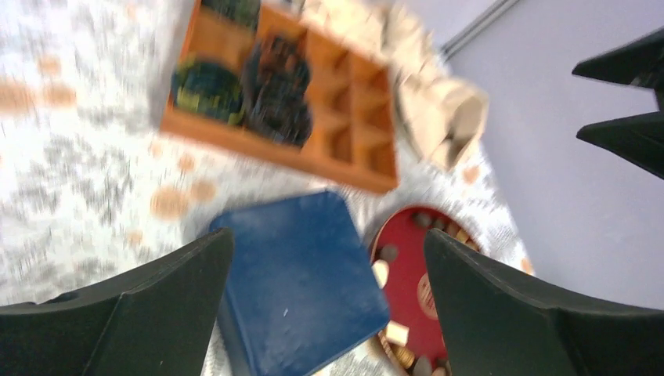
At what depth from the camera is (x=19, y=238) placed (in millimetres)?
297

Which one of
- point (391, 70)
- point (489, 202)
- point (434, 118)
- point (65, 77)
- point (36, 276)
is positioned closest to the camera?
point (36, 276)

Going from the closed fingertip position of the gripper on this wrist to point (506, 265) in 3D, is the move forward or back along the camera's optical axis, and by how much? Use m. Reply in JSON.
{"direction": "back", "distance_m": 0.050}

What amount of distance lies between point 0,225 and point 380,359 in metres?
0.439

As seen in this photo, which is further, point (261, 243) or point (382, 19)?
point (382, 19)

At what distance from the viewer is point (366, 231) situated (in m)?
0.524

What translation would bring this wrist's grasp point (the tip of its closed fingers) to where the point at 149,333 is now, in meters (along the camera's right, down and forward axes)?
(-0.044, 0.017, -0.066)

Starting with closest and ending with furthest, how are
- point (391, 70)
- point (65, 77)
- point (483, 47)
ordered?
point (65, 77) < point (391, 70) < point (483, 47)

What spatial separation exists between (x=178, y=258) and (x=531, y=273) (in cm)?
82.6

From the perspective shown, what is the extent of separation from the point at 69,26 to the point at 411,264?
0.558 m

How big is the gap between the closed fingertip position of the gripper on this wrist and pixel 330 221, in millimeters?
264

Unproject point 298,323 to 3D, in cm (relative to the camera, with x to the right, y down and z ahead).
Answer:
(-3.6, 13.5, 34.4)

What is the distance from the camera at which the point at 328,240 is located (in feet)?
1.319

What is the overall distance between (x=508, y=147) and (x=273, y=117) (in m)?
0.658

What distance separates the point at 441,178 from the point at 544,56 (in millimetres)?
396

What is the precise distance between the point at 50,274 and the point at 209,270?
278 mm

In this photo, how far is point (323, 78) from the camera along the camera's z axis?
1.834 feet

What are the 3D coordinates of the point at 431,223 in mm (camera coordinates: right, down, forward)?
(173, 57, 599)

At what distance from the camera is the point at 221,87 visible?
0.412 meters

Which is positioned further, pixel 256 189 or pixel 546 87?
pixel 546 87

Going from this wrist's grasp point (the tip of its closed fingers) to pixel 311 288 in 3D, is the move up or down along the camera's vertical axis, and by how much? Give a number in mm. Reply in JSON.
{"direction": "down", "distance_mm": 87}

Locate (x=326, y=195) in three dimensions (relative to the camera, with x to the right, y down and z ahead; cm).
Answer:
(-0.9, 0.5, 42.5)

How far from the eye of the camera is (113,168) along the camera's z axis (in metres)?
0.359

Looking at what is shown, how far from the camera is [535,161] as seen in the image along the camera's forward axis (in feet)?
2.612

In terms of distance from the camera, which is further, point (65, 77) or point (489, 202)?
point (489, 202)

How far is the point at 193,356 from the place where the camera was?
0.108 metres

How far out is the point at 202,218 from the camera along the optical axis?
1.287 feet
